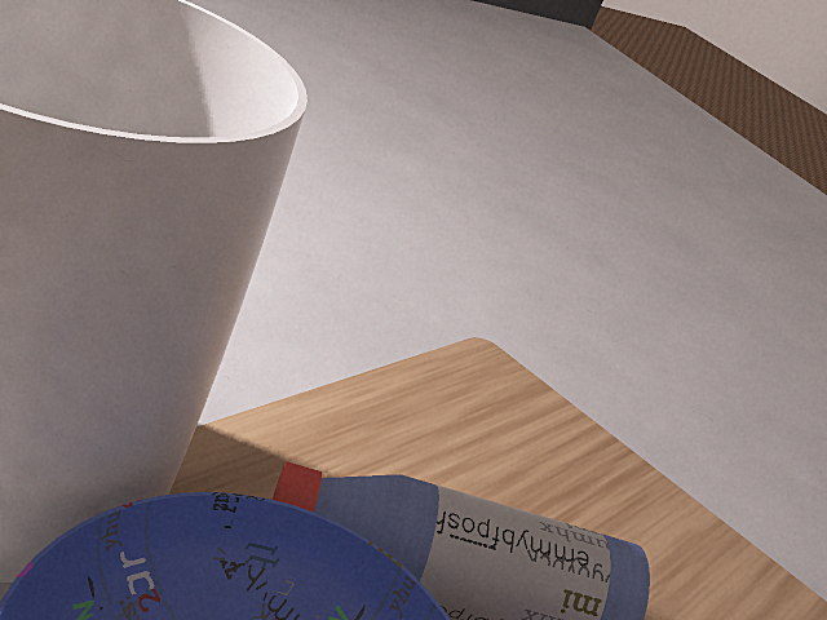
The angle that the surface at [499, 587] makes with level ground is 65°.
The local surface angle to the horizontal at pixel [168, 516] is 81°.
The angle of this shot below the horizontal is 28°.
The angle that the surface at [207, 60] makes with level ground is 90°.
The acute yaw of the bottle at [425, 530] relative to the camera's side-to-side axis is 2°.
